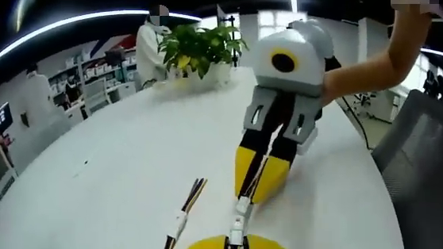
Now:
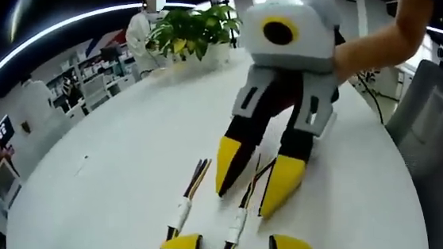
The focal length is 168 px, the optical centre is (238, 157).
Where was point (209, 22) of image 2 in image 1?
[213, 42]
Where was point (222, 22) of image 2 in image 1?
[226, 43]
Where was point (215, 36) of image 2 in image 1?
[218, 56]
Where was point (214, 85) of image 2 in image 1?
[213, 104]
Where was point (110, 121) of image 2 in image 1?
[112, 128]
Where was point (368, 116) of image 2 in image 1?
[354, 140]
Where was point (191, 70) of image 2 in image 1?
[192, 88]
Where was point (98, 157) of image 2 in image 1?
[99, 160]
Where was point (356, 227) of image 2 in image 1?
[333, 237]
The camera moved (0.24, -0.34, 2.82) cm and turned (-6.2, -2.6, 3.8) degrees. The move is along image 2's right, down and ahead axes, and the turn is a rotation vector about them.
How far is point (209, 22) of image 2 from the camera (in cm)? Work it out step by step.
Same point in image 1: (213, 42)
Lens distortion: too large to triangulate
Depth by eye: about 47.0 cm
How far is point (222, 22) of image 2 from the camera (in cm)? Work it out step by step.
Same point in image 1: (226, 43)
Lens distortion: too large to triangulate
Depth by eye: about 49.8 cm
